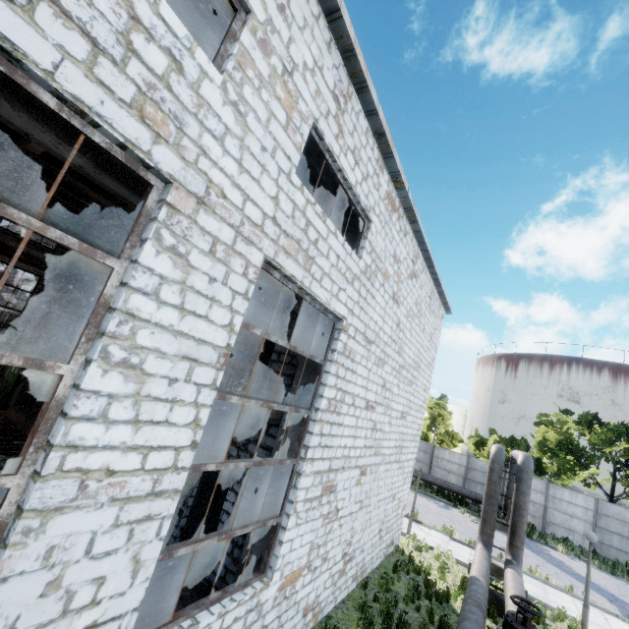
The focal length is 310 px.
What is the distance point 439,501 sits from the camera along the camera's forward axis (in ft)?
80.2

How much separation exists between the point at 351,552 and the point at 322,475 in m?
3.99

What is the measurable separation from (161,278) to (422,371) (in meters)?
12.4

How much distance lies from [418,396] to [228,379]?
844 centimetres

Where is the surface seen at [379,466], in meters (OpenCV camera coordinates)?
(2.14, 4.98, 10.31)

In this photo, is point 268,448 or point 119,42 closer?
point 119,42

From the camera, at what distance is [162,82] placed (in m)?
3.12

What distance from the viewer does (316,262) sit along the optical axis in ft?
19.0

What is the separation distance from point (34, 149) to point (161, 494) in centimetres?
1382

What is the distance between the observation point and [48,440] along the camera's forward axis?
9.15 ft

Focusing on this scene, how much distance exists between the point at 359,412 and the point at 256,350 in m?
3.51

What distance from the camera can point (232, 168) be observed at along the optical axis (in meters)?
3.95

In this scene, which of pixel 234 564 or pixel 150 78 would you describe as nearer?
pixel 150 78

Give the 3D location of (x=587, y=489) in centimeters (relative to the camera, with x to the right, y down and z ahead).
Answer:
(5837, 3755, 6731)

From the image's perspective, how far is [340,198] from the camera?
887 centimetres

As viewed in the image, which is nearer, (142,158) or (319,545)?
(142,158)

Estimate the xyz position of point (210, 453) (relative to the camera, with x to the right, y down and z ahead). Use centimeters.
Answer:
(-280, 376, 849)

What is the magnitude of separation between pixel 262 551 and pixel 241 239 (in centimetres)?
633

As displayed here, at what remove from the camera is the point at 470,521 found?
842 inches

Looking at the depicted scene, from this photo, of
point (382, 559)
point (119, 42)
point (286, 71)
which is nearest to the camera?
point (119, 42)

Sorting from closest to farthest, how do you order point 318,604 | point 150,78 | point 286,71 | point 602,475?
point 150,78 < point 286,71 < point 318,604 < point 602,475

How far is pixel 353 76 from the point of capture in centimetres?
591

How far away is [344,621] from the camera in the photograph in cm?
805
